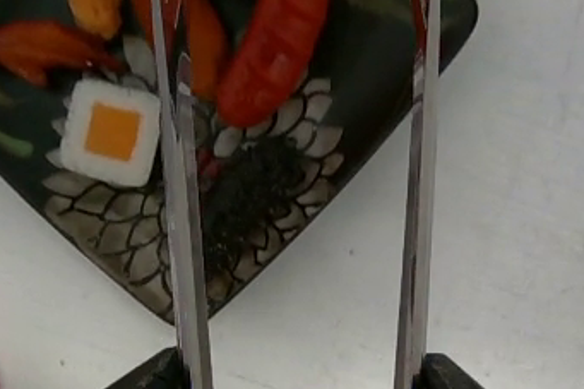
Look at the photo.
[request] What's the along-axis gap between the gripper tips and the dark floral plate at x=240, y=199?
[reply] 5.2in
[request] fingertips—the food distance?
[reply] 7.0in
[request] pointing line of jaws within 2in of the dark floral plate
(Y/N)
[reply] N
